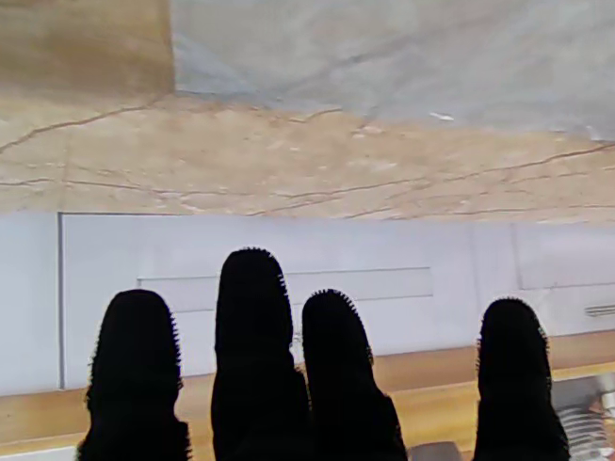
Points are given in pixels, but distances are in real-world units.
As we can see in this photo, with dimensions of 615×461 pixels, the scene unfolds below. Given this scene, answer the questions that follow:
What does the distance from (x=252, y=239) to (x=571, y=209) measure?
264 mm

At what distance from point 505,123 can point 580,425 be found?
0.38 metres

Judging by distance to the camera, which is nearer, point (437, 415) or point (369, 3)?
point (369, 3)

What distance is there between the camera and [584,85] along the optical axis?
0.730 ft

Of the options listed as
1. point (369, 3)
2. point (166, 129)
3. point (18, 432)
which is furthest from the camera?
point (18, 432)

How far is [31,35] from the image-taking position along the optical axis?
19.6 cm

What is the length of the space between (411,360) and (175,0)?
368 mm

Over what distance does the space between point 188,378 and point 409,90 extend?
0.29m

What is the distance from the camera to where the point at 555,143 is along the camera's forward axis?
10.97 inches

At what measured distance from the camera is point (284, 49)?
0.661 ft

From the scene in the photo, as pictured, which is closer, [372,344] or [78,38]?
[78,38]

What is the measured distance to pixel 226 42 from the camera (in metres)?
0.20

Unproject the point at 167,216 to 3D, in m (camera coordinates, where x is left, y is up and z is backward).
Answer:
(0.110, 0.010, -0.433)

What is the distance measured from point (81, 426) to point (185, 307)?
0.11 meters

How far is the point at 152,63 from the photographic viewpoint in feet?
0.70

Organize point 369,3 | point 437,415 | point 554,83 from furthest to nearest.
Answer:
1. point 437,415
2. point 554,83
3. point 369,3

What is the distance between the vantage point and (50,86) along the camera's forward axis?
0.23 metres

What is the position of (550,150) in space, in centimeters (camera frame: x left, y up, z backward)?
(-14.2, 4.7, -28.7)

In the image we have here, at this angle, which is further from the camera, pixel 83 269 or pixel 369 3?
pixel 83 269

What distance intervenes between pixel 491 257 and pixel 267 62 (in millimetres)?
372

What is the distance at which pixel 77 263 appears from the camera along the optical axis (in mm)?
411

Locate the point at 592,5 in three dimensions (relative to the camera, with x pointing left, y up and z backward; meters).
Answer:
(-0.101, 0.080, -0.173)

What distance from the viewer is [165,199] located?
1.186ft
